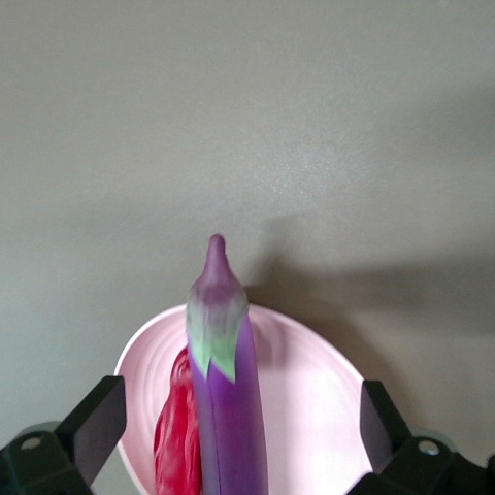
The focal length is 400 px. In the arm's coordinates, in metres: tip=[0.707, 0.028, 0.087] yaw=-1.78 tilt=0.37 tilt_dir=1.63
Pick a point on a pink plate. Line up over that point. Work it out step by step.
Pink plate: at (308, 382)
Going straight down, the gripper lands at: (297, 334)
Gap right in the picture ≈ 0.004 m
Gap up in the picture ≈ -0.035 m
Picture right, in the arm's axes = (cos(yaw), sin(yaw)) = (cos(-1.78), sin(-1.78)) = (-0.208, -0.978)
Picture up, in the arm's axes = (-sin(yaw), cos(yaw)) = (0.978, -0.208)
Move = gap right × picture right + gap up × picture up = 0.004 × (-0.208, -0.978) + (-0.035) × (0.978, -0.208) = (-0.035, 0.003) m
Goal = tip + move = (0.707, 0.028) + (-0.035, 0.003) = (0.672, 0.031) m
Distance to move = √((-0.035)² + 0.003²) = 0.035 m
Lined up already (within 0.02 m)? 0.035 ≥ 0.02, so no
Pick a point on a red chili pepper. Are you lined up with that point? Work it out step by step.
Red chili pepper: at (177, 461)
Going straight down, the gripper lands at: (297, 334)
Gap right in the picture ≈ -0.068 m
Gap up in the picture ≈ -0.080 m
Picture right, in the arm's axes = (cos(yaw), sin(yaw)) = (cos(-1.78), sin(-1.78)) = (-0.208, -0.978)
Picture up, in the arm's axes = (-sin(yaw), cos(yaw)) = (0.978, -0.208)
Move = gap right × picture right + gap up × picture up = -0.068 × (-0.208, -0.978) + (-0.080) × (0.978, -0.208) = (-0.064, 0.083) m
Goal = tip + move = (0.707, 0.028) + (-0.064, 0.083) = (0.643, 0.111) m
Distance to move = √((-0.064)² + 0.083²) = 0.105 m
Lined up (within 0.02 m)? 0.105 ≥ 0.02, so no
